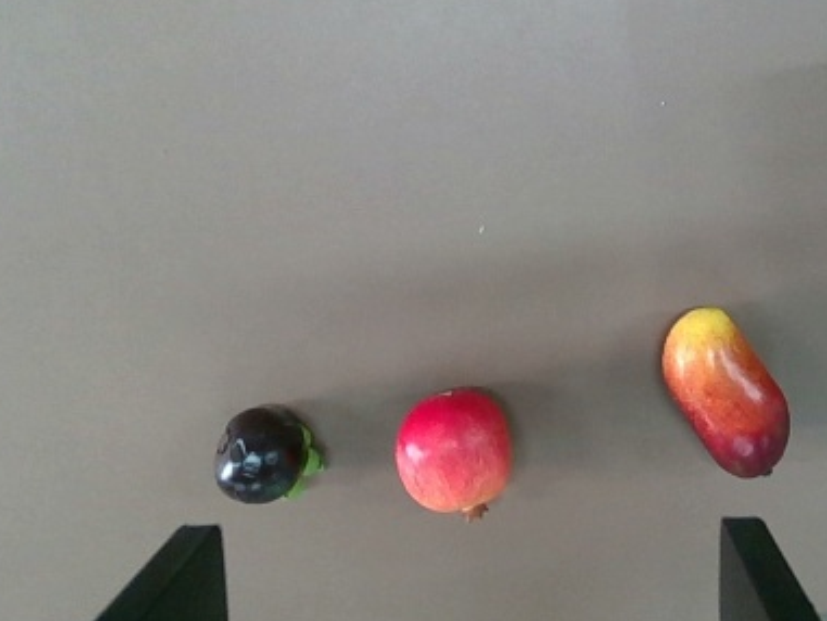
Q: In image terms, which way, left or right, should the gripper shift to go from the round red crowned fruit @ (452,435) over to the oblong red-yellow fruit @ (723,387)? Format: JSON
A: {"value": "right"}
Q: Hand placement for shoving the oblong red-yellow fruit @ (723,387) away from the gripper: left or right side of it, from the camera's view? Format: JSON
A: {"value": "left"}
